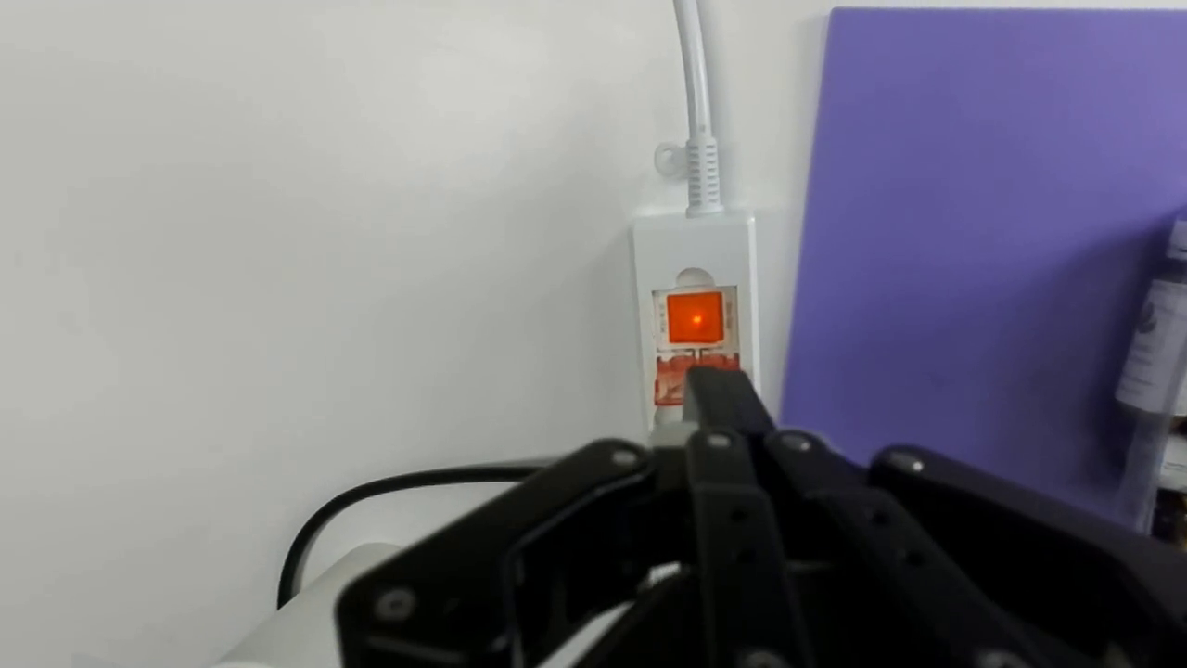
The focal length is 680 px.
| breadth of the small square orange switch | 0.021 meters |
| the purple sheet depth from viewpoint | 0.275 meters |
